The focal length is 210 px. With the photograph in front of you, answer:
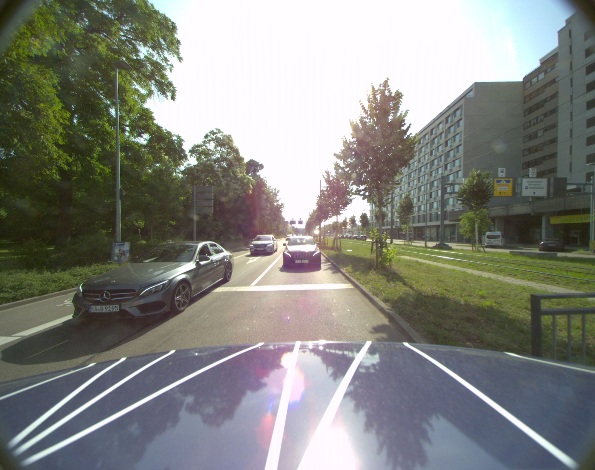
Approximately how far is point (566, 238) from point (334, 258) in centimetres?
4378

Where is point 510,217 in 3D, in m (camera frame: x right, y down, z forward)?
(37.77, -3.51, 37.30)

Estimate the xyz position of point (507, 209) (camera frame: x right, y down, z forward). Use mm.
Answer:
(34072, -4509, 34035)

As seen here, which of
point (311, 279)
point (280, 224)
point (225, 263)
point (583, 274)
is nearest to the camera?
point (225, 263)

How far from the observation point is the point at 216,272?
20.0ft

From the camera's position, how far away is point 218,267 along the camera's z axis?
20.7 ft

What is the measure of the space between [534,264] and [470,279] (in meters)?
7.60

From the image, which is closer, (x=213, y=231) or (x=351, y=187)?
(x=351, y=187)

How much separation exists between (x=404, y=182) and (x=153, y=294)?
79.7 m

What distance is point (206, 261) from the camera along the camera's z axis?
601 centimetres

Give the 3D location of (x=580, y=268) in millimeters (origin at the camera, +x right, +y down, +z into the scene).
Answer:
(13216, 1467, 9795)

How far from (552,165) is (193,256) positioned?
202 feet

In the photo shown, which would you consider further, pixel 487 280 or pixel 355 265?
pixel 355 265

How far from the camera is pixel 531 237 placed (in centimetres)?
3668

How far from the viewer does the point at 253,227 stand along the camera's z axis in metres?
36.9

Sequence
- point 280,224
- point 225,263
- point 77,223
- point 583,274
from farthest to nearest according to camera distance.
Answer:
point 280,224
point 77,223
point 583,274
point 225,263

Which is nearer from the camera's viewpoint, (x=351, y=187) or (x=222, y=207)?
(x=351, y=187)

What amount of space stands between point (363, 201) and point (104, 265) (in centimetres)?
1134

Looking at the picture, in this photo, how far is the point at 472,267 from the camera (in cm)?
1040

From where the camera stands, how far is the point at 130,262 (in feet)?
32.6

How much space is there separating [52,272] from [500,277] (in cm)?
1700

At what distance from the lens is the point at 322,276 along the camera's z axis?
840 cm

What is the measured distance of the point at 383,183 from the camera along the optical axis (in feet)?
27.2
